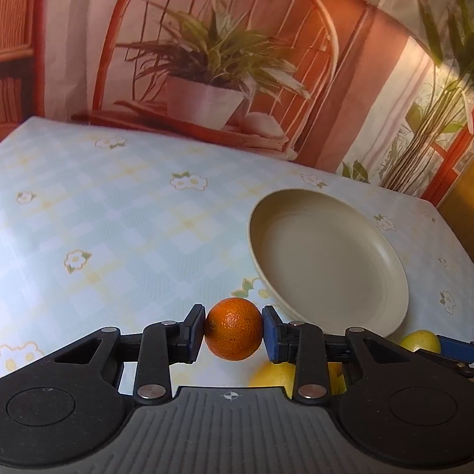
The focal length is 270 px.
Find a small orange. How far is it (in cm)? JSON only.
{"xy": [233, 323], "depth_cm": 13.2}
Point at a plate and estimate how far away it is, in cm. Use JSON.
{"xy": [325, 264], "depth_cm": 28.2}
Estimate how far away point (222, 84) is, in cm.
41.7
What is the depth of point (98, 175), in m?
0.29
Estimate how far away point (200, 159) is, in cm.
36.2
